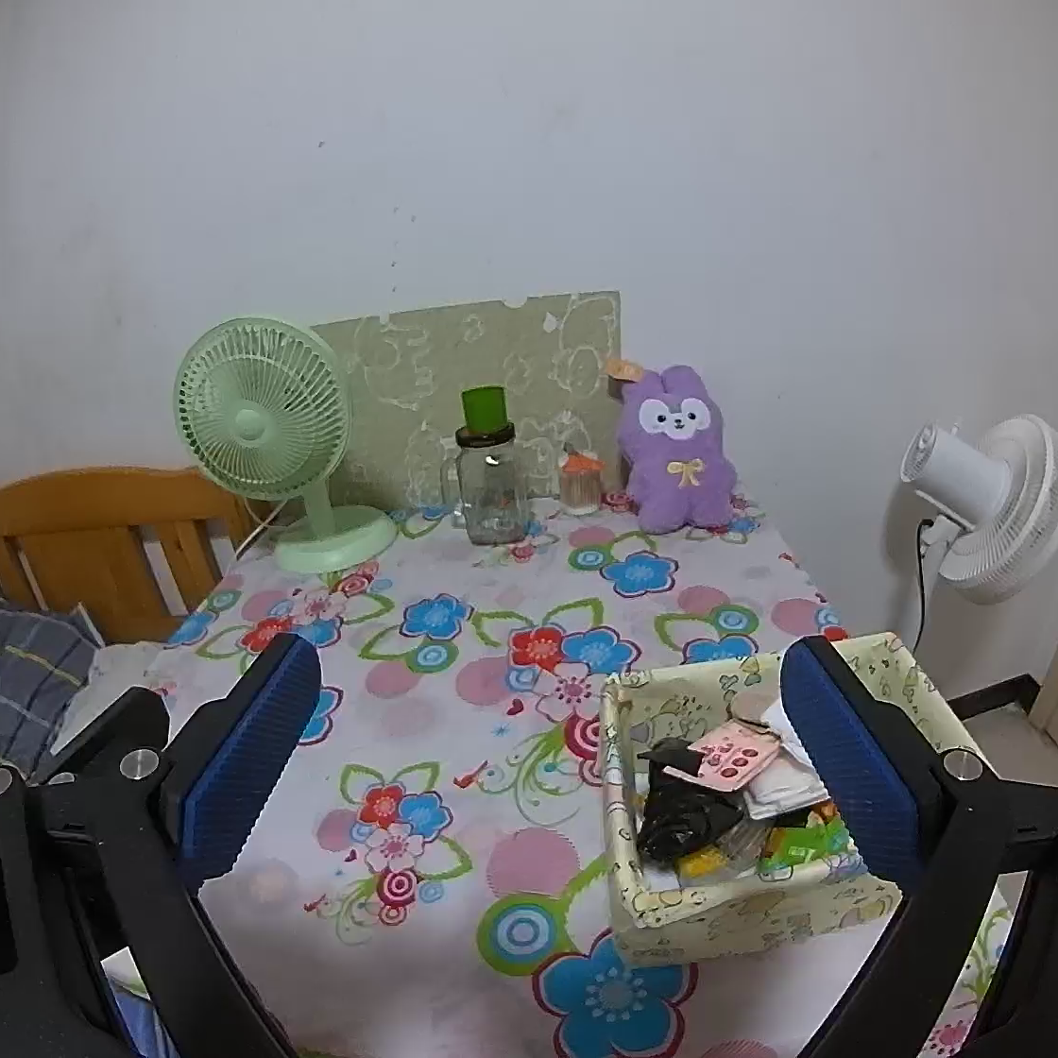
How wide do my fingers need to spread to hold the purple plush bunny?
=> Roughly 12.0 centimeters.
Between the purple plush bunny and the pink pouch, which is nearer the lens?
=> The pink pouch.
